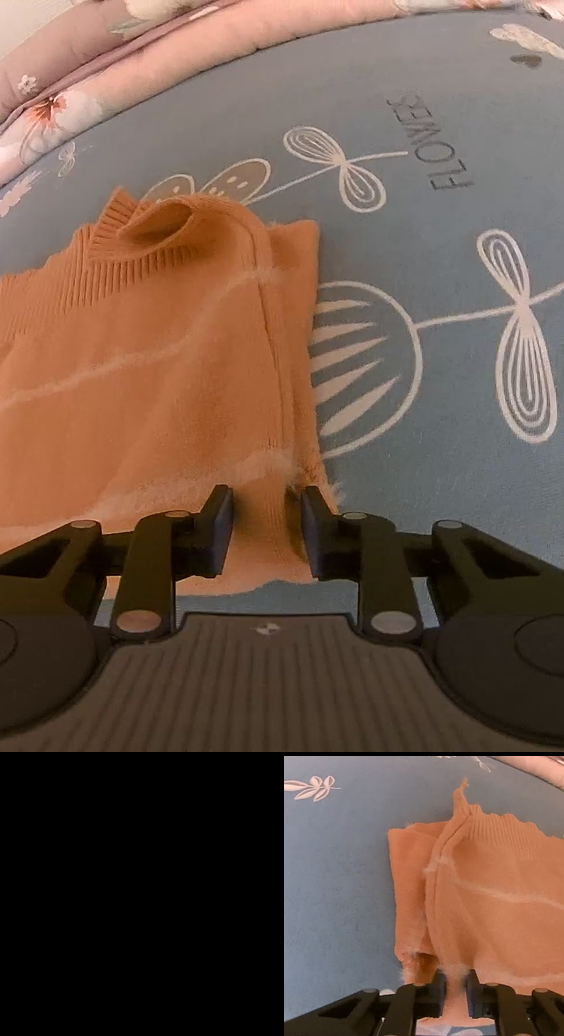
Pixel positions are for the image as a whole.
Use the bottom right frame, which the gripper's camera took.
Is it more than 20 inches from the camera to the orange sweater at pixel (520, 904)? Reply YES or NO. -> NO.
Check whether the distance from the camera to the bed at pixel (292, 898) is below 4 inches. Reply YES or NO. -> NO.
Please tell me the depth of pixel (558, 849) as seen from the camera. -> 12.4 inches.
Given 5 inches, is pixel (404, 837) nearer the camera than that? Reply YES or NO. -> NO.
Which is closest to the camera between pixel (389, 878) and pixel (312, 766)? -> Pixel (389, 878).
